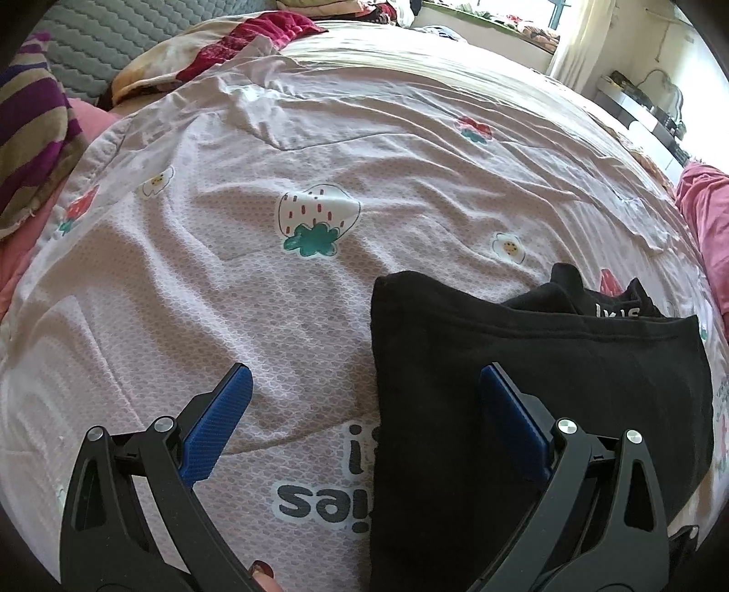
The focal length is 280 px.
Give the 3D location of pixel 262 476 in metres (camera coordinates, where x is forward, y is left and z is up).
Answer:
(0.106, 0.048, -0.088)

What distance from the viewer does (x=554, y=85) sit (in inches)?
32.21

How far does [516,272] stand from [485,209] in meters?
0.06

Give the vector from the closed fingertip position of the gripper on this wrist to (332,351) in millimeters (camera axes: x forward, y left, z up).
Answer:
(11, 16, 3)

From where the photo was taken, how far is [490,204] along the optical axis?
0.22 meters

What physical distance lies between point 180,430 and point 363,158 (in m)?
0.23

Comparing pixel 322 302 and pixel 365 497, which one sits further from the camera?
pixel 322 302

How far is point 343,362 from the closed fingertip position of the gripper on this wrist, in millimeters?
13

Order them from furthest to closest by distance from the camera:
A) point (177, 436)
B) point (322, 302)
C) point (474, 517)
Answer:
point (322, 302)
point (474, 517)
point (177, 436)

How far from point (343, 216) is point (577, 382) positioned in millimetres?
184

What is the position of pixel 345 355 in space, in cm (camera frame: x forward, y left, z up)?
(14.1, 0.9, -3.3)

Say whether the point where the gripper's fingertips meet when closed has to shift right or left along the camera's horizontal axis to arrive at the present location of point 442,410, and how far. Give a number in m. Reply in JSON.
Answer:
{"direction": "right", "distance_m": 0.033}

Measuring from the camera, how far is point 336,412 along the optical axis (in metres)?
0.12

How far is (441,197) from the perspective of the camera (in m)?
0.21

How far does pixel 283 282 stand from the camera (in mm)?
164

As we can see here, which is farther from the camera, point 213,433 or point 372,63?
point 372,63

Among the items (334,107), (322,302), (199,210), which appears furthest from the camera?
(334,107)

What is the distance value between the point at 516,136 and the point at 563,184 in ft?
0.34

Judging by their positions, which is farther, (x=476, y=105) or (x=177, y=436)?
(x=476, y=105)

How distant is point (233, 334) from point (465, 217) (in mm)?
184

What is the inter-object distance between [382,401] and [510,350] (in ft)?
0.23

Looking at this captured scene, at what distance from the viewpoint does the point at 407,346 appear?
0.381 ft

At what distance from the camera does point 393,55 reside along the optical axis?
510 millimetres

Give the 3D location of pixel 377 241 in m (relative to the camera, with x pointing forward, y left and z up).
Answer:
(0.181, -0.009, 0.032)

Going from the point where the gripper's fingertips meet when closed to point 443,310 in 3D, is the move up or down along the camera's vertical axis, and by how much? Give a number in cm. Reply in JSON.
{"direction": "up", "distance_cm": 2.6}

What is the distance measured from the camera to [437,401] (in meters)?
0.11

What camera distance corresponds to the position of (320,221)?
0.609 ft
